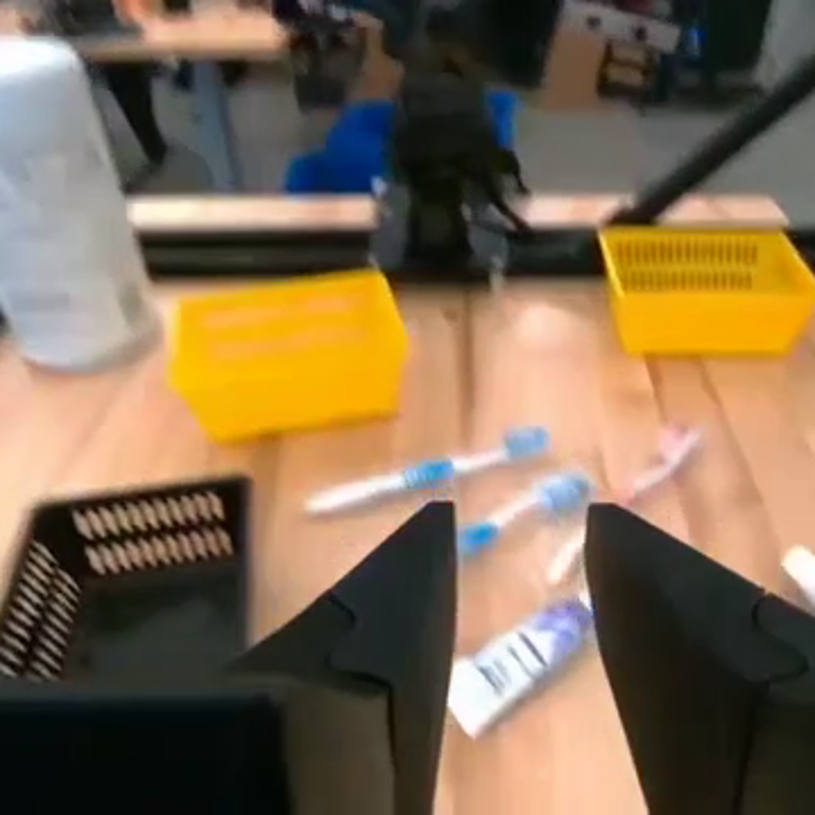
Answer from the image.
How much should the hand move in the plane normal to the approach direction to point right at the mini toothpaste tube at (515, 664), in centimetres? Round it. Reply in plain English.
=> Aligning the claw with the mini toothpaste tube at (515, 664) in the end effector's frame takes 2 centimetres to the right and 17 centimetres down.
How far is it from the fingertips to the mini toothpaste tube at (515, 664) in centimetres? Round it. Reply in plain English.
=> From the end effector fingertips to the mini toothpaste tube at (515, 664) it is 26 centimetres.
